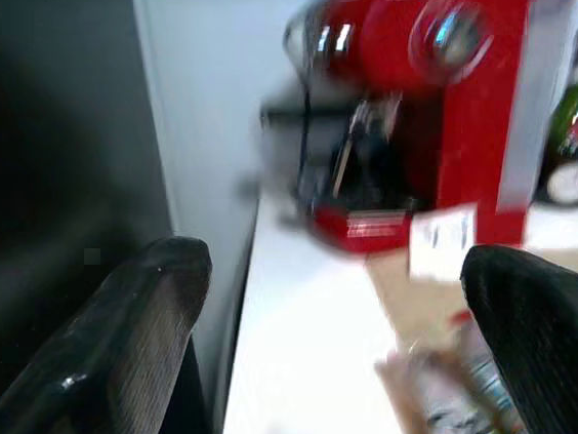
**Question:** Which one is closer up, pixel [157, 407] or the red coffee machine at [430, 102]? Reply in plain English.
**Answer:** Pixel [157, 407] is closest.

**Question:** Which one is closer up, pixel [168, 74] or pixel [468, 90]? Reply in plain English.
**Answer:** Pixel [468, 90] is closest.

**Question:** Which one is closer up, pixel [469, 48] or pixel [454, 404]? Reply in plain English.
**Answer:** Pixel [454, 404] is closest.

